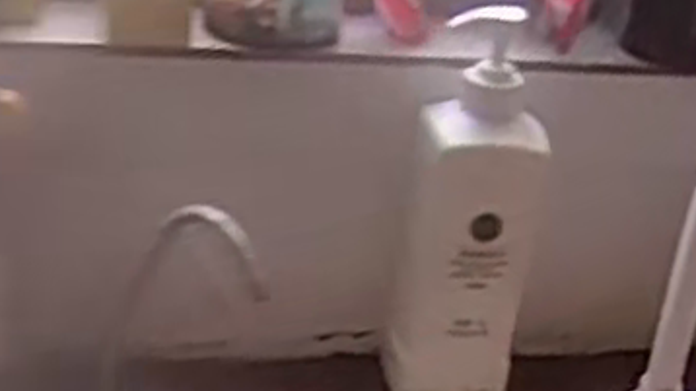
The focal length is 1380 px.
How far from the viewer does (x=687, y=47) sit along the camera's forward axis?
101.5cm

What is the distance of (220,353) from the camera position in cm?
101.5

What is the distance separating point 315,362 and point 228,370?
2.62 inches

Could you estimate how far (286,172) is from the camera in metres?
0.96

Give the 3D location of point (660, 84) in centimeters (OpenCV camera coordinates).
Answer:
(22.6, -8.0, 100.2)

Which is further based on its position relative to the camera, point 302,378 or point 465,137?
point 302,378

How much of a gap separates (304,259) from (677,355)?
0.880ft

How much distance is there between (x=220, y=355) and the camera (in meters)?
1.01

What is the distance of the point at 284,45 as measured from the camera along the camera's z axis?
36.12 inches

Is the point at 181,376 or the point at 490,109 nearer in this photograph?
the point at 490,109

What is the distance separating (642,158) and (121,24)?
38.9 centimetres

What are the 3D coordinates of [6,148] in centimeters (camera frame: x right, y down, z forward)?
(-21.6, -3.0, 87.6)

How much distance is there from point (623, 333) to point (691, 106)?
7.20 inches

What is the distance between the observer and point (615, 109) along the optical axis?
99.3cm

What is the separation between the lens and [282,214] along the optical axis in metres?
0.97

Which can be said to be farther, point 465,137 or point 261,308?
point 261,308

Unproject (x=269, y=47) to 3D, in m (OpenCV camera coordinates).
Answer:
(-0.053, -0.099, 0.920)

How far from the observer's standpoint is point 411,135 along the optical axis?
0.98m

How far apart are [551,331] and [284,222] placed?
224mm

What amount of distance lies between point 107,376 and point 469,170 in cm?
30.1

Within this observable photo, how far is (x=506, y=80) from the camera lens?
91.8 cm
